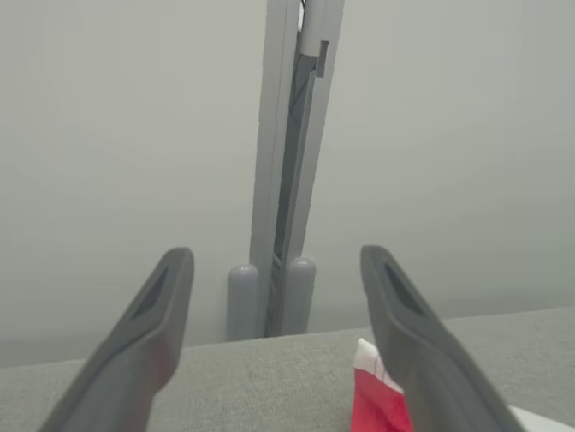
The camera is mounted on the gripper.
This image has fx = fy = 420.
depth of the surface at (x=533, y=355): 270 millimetres.
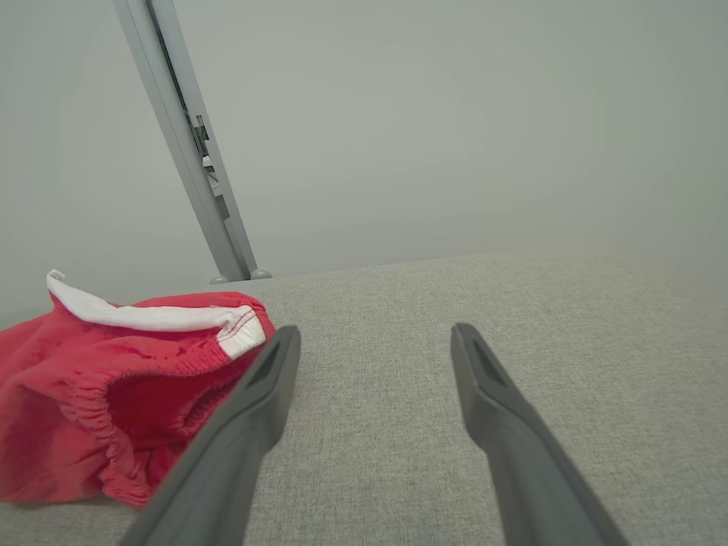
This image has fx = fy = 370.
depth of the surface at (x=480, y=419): 79 millimetres.
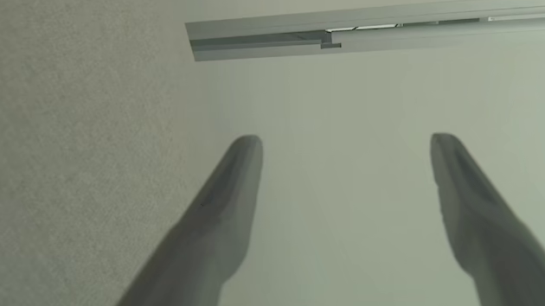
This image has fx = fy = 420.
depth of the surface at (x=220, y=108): 786 millimetres.
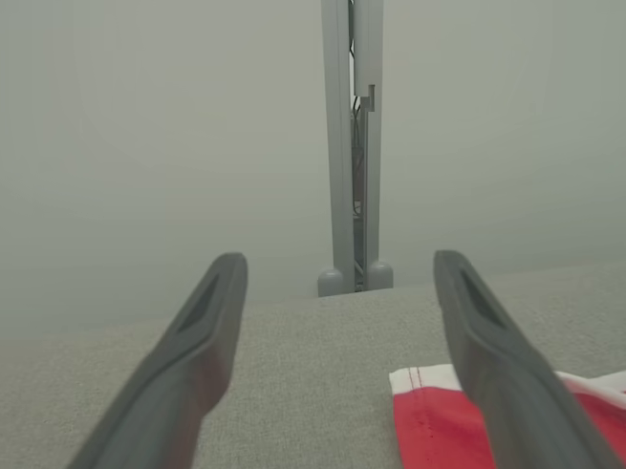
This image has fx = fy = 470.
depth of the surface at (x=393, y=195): 669 millimetres.
